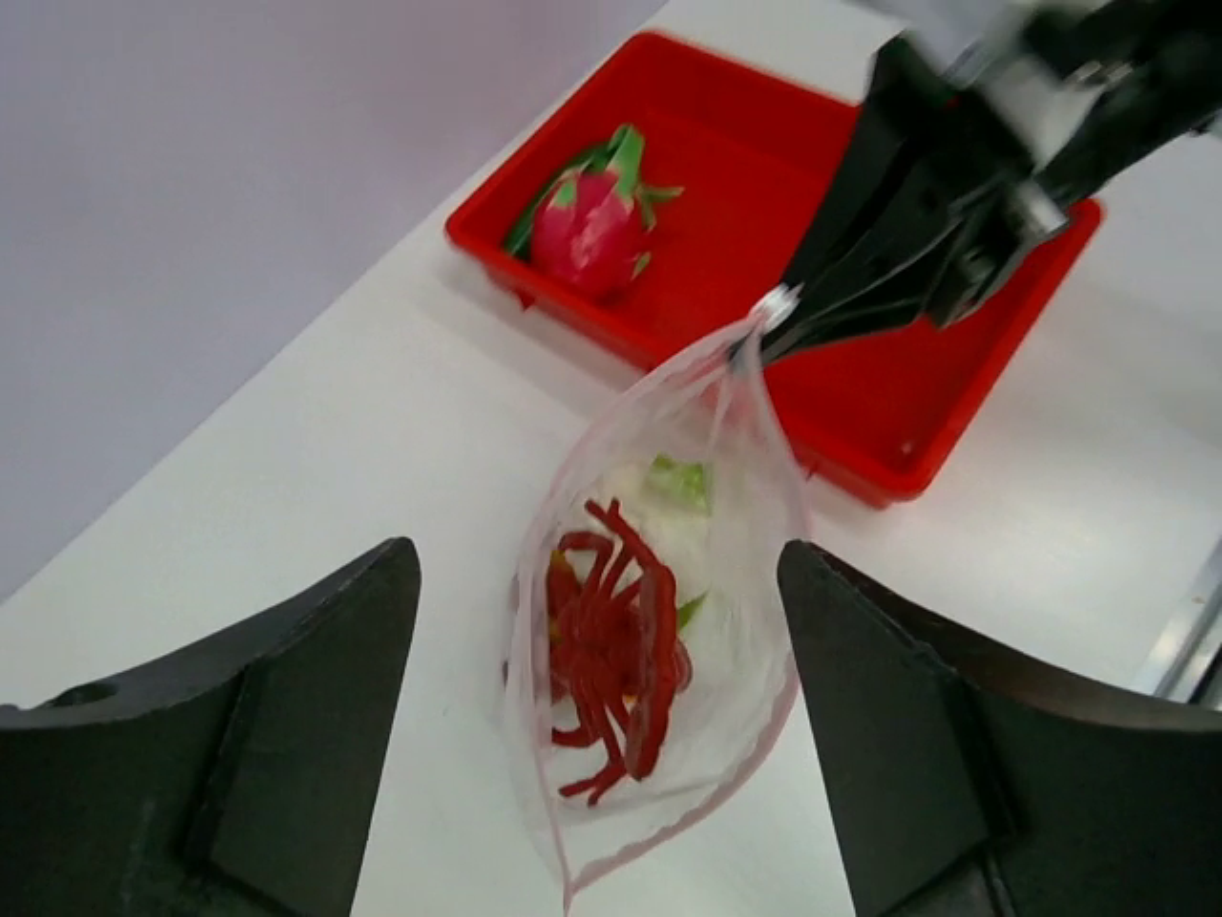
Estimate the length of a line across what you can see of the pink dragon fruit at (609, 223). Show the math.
True size: about 9.6 cm
Opposite edges: (561, 175), (646, 260)
Size in pixels = sqrt((646 - 561)^2 + (260 - 175)^2) = 120 px
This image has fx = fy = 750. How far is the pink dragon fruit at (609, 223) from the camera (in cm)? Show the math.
Depth = focal length * true size / size in pixels = 750 * 9.6 / 120 = 60.0 cm
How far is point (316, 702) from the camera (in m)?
0.098
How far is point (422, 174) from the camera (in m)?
0.703
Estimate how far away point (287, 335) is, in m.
0.686
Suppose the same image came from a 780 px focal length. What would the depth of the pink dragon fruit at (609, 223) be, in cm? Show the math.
Depth = focal length * true size / size in pixels = 780 * 9.6 / 120 = 62.4 cm
